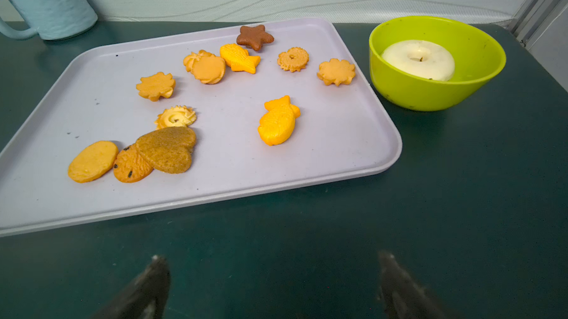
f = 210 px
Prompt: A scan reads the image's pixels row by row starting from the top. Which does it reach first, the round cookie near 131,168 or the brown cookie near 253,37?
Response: the brown cookie

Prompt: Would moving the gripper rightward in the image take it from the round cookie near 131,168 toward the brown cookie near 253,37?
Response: yes

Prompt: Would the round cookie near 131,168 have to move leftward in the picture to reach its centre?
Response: no

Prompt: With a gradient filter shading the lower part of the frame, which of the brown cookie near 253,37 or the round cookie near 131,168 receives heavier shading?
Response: the round cookie

